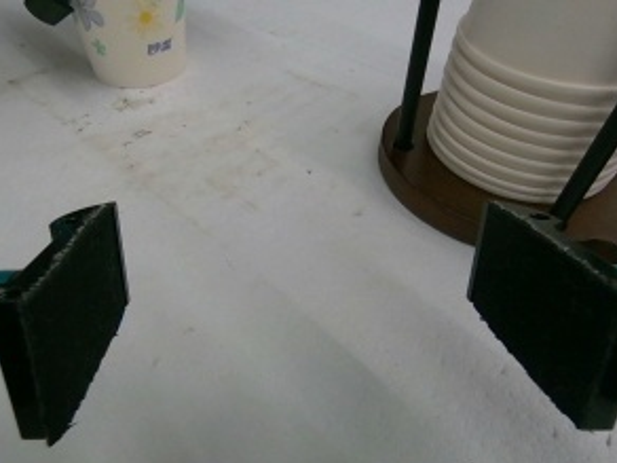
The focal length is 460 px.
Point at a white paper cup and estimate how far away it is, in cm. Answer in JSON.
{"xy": [129, 28], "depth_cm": 22.5}
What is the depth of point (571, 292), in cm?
7.6
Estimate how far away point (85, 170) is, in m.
0.200
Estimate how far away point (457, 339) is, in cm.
14.1
